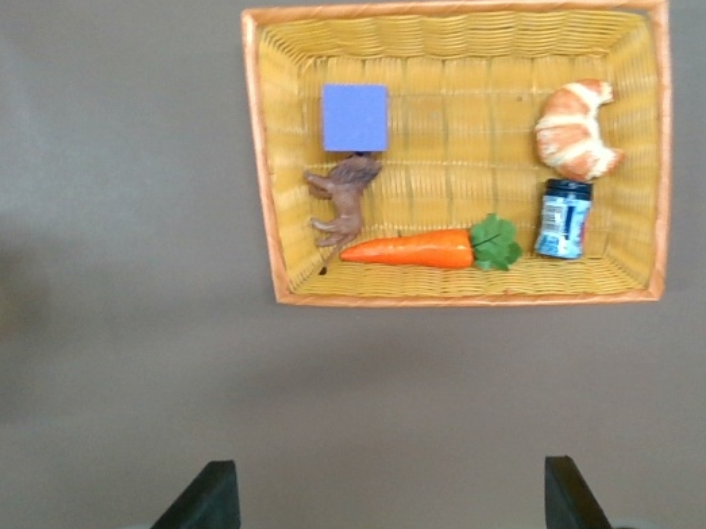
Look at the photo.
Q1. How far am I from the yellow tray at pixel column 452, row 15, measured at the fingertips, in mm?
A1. 432

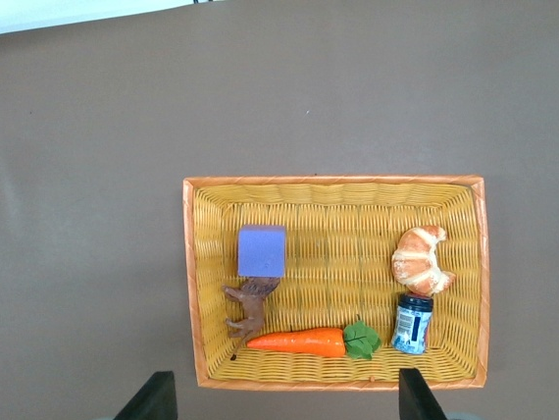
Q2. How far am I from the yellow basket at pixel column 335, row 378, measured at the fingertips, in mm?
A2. 382

